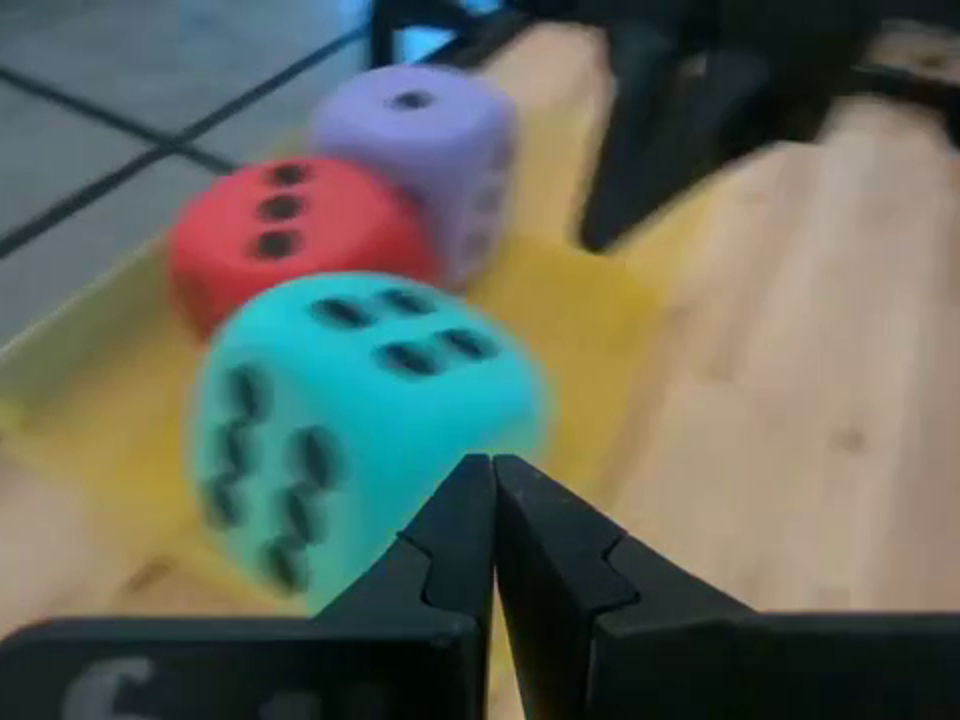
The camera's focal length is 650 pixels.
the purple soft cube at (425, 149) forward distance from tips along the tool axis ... 18 centimetres
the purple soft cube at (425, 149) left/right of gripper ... left
